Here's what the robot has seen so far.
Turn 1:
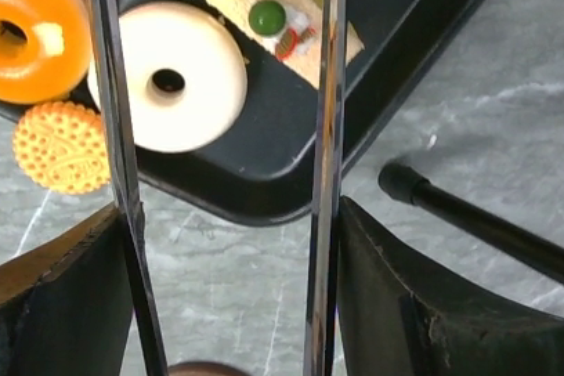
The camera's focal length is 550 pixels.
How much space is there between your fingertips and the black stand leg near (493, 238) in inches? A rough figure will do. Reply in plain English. Distance from the fingertips to the black stand leg near (493, 238): 5 in.
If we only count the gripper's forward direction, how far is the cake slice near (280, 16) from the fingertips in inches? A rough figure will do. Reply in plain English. The forward offset of the cake slice near (280, 16) from the gripper's fingertips along the approach axis is 3 in.
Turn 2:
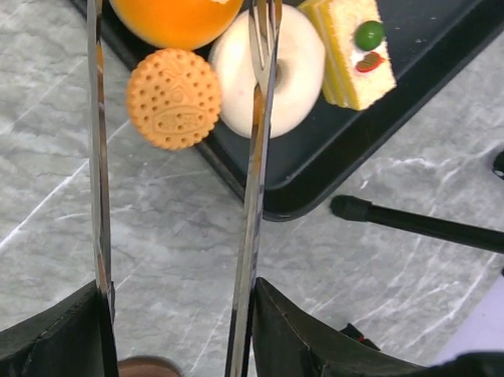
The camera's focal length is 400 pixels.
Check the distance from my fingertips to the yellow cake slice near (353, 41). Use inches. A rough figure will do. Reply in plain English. Measured at the fingertips, my distance to the yellow cake slice near (353, 41) is 6 in.
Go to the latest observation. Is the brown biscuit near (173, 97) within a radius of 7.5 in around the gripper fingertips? Yep
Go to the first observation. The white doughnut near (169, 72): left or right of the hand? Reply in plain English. Horizontally, the white doughnut near (169, 72) is offset from the gripper to the left.
